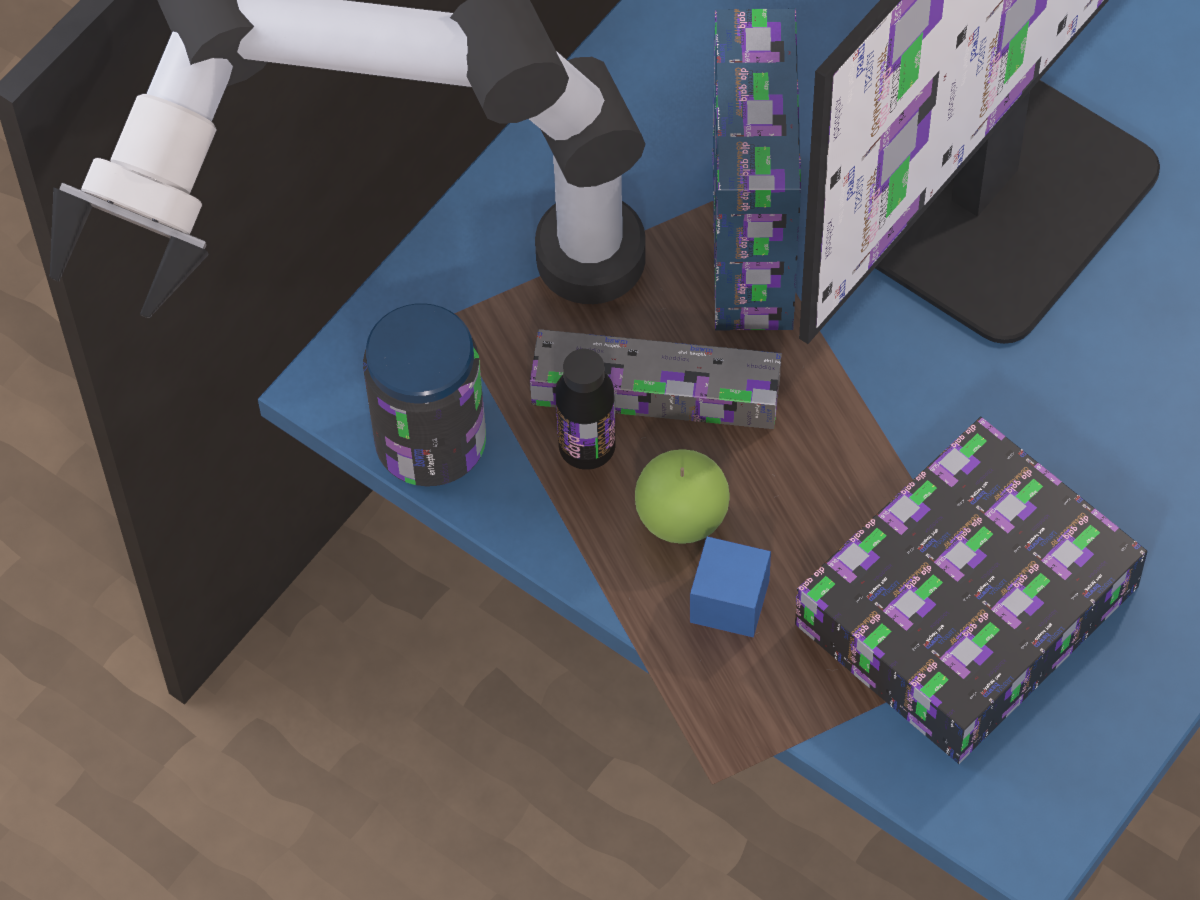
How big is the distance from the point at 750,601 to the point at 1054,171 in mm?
467

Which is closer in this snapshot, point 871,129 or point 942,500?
point 871,129

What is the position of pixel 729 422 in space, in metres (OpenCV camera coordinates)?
(0.098, -0.021, 2.672)

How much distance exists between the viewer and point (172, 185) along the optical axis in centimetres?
250.4

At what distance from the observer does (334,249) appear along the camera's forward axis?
3.14 m

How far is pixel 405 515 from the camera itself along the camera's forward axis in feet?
11.56

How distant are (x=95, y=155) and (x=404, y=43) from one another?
33.1cm

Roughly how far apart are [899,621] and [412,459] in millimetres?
382

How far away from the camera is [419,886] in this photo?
3.33 metres

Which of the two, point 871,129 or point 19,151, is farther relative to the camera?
point 19,151

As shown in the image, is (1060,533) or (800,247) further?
(800,247)

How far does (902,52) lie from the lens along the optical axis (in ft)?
7.69

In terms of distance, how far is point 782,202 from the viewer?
100.72 inches

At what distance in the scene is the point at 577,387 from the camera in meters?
2.57

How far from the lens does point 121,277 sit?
2825 millimetres

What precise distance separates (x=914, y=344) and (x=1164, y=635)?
0.994 ft

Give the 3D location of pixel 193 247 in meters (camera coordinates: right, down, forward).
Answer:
(-0.289, -0.144, 2.507)
